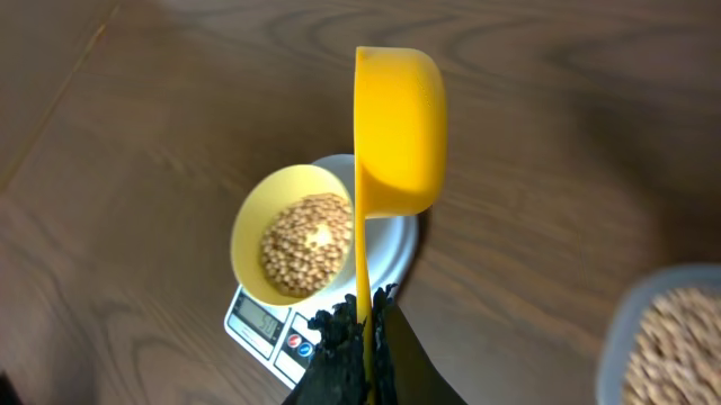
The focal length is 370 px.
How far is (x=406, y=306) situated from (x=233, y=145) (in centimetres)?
31.5

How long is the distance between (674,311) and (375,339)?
21.6cm

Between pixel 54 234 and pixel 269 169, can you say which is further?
pixel 54 234

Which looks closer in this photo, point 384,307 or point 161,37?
point 384,307

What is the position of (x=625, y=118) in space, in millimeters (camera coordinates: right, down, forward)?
(221, -67, 297)

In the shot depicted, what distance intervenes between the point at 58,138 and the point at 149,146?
303mm

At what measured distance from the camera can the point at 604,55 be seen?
32.2 centimetres

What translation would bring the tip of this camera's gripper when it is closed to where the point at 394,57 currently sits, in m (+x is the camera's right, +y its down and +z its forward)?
(0.013, -0.082, 0.026)

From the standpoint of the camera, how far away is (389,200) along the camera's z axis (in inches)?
4.72

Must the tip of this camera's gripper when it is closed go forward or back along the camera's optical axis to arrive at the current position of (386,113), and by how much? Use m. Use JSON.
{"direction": "forward", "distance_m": 0.018}

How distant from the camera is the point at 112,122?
646mm

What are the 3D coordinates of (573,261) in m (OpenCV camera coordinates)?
(0.167, 0.047, 0.279)

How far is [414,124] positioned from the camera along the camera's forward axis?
0.371ft

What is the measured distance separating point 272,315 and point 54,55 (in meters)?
0.782

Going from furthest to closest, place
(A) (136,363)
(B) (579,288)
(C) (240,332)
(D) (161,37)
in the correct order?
(D) (161,37) → (A) (136,363) → (C) (240,332) → (B) (579,288)

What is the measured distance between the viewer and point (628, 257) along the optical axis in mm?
266

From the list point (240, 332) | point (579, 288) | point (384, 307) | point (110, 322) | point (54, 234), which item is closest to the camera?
point (384, 307)

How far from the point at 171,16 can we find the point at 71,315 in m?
0.543

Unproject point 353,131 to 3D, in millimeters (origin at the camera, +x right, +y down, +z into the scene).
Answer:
(-4, -78, 412)

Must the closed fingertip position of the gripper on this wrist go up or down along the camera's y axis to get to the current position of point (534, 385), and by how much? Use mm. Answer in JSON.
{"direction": "down", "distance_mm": 100}

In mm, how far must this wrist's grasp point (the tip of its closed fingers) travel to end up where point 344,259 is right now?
213

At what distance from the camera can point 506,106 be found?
0.344 meters

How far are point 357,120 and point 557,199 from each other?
25.0cm

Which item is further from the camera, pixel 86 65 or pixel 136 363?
pixel 86 65

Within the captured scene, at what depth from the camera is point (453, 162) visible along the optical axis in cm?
34.8

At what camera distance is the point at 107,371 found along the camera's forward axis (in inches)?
17.68

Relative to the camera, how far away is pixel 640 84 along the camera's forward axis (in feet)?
0.989
